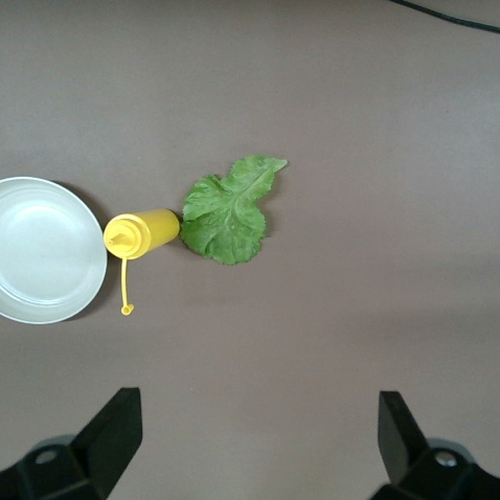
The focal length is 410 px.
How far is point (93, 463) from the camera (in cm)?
11.4
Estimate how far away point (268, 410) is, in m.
0.600
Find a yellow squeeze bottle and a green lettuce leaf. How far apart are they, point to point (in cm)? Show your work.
Yellow squeeze bottle: at (133, 234), depth ~ 40.4 cm
Green lettuce leaf: at (223, 227), depth ~ 54.0 cm
Difference in the image plane ~ 7.0 cm
Depth difference = 54.0 - 40.4 = 13.6 cm
Distance = sqrt(difference in the image plane**2 + depth difference**2) = sqrt(7.0**2 + 13.6**2) = 15.3 cm
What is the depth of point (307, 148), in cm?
53.9
